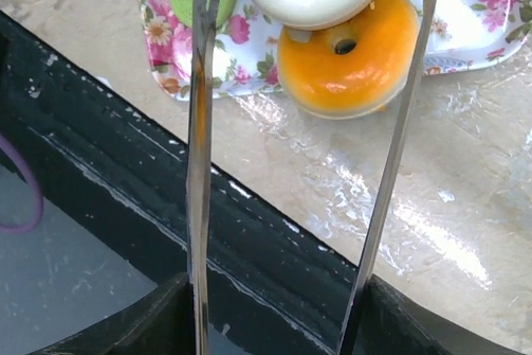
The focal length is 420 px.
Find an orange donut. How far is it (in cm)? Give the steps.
Pixel: (349, 67)
Edge pixels: (285, 88), (417, 31)
Size in the image = √((417 - 285)² + (88 - 31)²) = 144 px
Physical size ≈ 6.5 cm
Depth = focal length × physical size / size in the image = 420 × 6.5 / 144 = 19.0 cm
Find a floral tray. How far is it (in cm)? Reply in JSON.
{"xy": [485, 19], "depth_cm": 20.5}
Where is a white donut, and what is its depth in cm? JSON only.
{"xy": [307, 0], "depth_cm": 17.0}
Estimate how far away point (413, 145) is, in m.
0.24
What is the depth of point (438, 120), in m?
0.23
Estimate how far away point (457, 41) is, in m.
0.21
